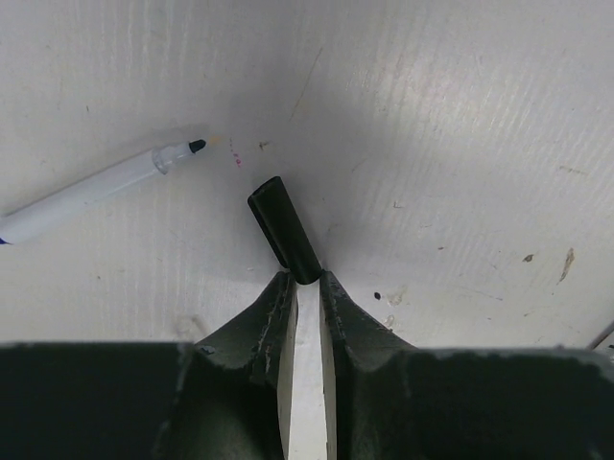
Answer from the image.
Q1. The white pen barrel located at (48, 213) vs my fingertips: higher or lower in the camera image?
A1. higher

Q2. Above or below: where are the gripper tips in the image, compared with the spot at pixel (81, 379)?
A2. above

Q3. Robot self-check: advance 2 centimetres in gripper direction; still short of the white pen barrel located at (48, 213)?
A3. no

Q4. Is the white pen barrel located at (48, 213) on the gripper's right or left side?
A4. left

